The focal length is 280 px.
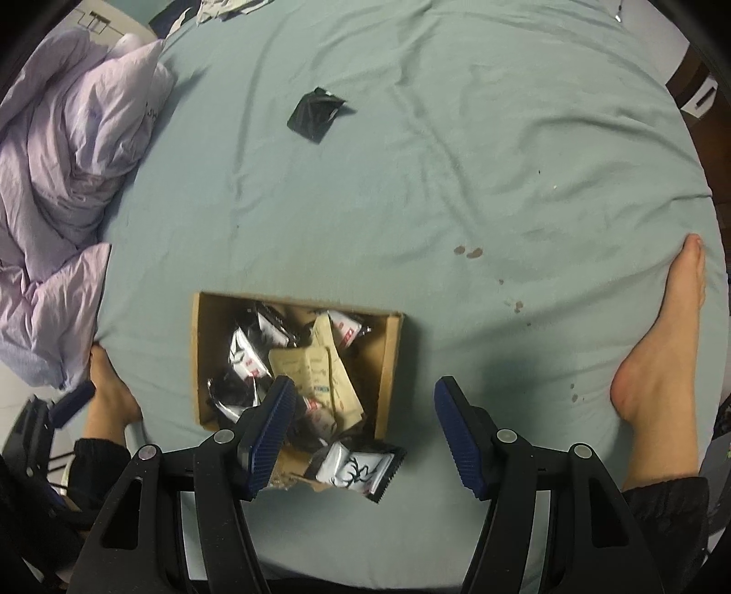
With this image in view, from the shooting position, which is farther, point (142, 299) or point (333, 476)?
point (142, 299)

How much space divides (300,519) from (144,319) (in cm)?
36.7

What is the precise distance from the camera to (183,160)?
1.057 feet

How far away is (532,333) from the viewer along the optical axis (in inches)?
8.24

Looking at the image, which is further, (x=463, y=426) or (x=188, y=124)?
(x=188, y=124)

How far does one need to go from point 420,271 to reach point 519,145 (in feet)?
0.528

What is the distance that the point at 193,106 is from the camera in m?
0.328

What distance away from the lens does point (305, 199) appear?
0.863 feet

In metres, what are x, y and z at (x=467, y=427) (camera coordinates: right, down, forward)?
(0.033, 0.038, 0.081)

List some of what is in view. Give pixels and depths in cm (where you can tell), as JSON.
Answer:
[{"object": "lone black packet", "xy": [315, 114], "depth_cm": 23.1}, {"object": "rumpled lilac duvet", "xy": [60, 151]}, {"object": "cardboard box", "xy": [394, 347]}]

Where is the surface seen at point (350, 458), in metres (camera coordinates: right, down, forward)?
(-0.010, 0.103, 0.174)

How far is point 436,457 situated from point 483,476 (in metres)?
0.196

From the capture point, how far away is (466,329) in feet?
0.742

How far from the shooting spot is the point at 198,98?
0.326 meters

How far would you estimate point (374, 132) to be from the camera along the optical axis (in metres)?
0.243

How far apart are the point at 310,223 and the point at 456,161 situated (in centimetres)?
15.0

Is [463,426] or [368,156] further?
[368,156]

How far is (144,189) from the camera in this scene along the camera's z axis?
0.355 meters
